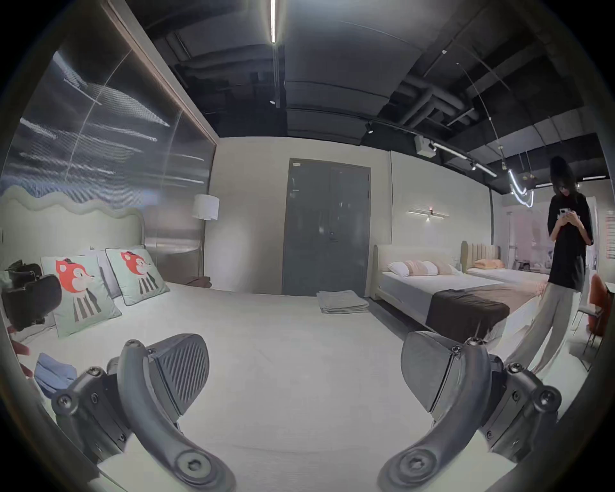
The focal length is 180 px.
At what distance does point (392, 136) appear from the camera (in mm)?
3036

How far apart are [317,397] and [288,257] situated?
8.405 ft

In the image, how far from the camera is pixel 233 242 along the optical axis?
282.2cm

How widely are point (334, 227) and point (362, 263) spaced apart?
0.78m

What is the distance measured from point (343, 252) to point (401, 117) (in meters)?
2.89

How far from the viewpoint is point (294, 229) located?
291.6 cm

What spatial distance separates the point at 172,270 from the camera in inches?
73.09

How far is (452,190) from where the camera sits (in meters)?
3.12

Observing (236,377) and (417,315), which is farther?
(417,315)

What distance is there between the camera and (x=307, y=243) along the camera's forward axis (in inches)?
115.69

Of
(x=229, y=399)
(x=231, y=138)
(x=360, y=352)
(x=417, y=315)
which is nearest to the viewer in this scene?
(x=229, y=399)

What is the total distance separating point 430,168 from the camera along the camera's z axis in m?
3.07

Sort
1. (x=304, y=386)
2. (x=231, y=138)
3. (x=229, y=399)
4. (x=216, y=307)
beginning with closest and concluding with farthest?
(x=229, y=399) → (x=304, y=386) → (x=216, y=307) → (x=231, y=138)

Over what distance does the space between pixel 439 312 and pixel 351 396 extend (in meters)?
1.47

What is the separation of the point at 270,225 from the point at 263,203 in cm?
38.4

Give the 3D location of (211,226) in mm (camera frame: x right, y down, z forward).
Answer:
(-1620, -344, 2781)

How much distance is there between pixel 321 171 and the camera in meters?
2.92

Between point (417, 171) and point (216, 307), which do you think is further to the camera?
point (417, 171)

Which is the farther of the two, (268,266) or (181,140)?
(268,266)

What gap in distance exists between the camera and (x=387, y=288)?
249.7cm

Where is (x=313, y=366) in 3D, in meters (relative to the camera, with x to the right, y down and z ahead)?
(0.020, 0.409, 0.540)

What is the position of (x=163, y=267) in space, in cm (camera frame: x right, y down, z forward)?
(-167.3, 23.5, 168.4)

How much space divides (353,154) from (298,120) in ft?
3.83
